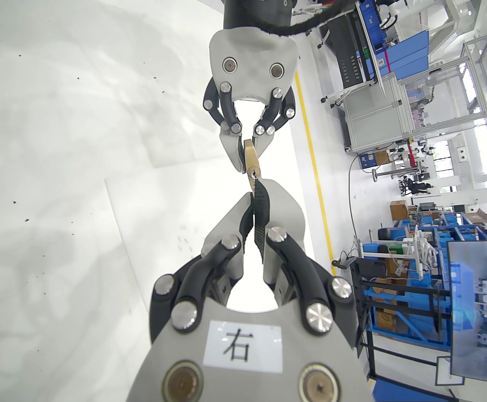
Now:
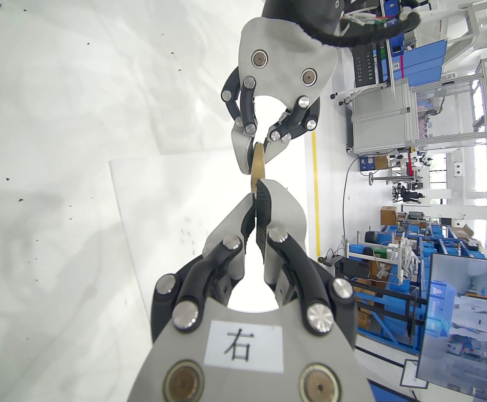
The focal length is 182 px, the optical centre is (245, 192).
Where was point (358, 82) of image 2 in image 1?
[346, 83]
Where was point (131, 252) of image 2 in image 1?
[131, 263]
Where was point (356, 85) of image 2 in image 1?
[344, 86]
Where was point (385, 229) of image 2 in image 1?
[397, 224]
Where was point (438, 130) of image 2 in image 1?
[435, 118]
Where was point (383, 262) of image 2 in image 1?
[400, 258]
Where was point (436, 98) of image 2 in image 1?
[426, 86]
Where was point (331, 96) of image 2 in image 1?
[322, 100]
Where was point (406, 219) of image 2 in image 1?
[417, 211]
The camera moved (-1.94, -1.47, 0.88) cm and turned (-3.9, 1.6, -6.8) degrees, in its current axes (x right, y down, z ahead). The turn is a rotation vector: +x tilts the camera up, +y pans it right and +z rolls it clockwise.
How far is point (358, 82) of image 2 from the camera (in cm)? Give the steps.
In image 1: (346, 83)
Lens distortion: too large to triangulate
Estimated depth ≈ 242.6 cm
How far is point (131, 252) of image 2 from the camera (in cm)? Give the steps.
In image 1: (131, 263)
Lens distortion: too large to triangulate
Estimated depth ≈ 20.4 cm
